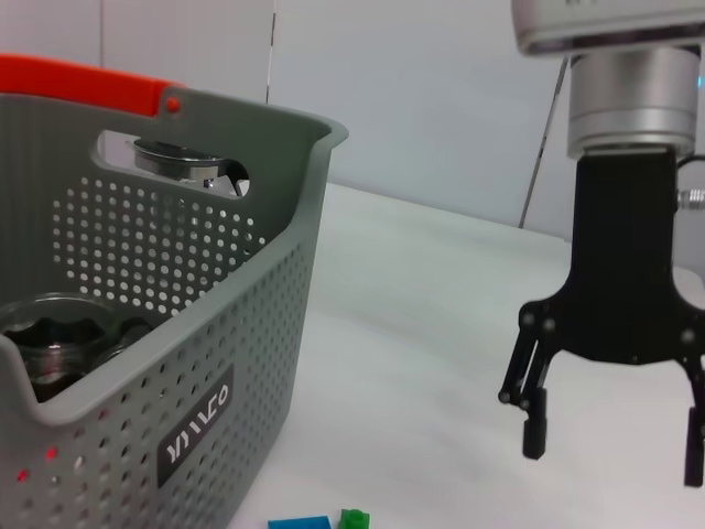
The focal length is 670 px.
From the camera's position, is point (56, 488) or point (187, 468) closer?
point (56, 488)

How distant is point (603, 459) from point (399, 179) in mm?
543

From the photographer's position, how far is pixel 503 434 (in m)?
0.46

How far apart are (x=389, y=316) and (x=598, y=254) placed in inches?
11.26

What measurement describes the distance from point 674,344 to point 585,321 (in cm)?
4.0

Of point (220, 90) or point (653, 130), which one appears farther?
point (220, 90)

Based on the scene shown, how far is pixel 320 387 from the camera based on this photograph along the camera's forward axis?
47.6 centimetres

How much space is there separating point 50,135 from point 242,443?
0.828 feet

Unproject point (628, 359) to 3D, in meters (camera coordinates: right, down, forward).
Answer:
(0.134, 0.043, 0.319)

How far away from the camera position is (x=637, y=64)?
1.016 ft

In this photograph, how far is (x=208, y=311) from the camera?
234 mm

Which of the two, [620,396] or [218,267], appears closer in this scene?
[218,267]

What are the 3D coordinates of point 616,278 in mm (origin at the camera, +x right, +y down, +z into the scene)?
(128, 5, 320)

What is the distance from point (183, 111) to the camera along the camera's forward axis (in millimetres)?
419

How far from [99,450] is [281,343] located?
0.15 m

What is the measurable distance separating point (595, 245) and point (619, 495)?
0.18m

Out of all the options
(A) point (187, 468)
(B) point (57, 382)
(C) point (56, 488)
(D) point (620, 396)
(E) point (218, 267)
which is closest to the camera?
(C) point (56, 488)

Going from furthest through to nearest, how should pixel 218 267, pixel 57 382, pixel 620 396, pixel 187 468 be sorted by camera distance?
pixel 620 396 > pixel 218 267 > pixel 57 382 > pixel 187 468

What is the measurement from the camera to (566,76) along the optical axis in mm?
808

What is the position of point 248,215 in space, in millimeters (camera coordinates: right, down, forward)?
(-62, -34, 427)

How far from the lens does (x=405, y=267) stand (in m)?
0.70

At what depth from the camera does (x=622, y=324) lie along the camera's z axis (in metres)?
0.32

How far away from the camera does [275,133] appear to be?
0.40m
